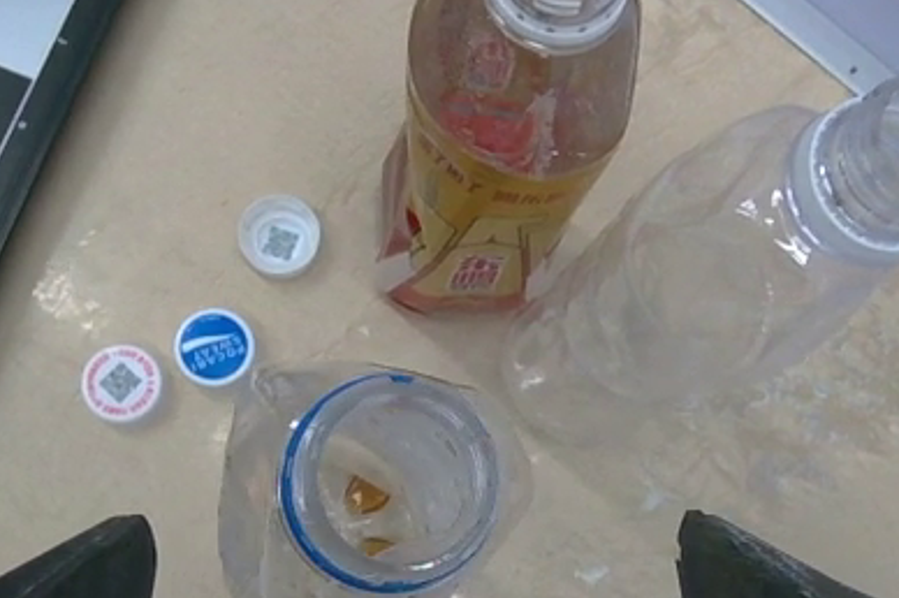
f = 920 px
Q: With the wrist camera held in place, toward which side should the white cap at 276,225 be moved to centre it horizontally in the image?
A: right
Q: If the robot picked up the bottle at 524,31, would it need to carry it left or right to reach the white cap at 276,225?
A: left
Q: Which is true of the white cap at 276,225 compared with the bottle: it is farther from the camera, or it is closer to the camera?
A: farther
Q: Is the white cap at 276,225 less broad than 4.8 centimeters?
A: Yes.
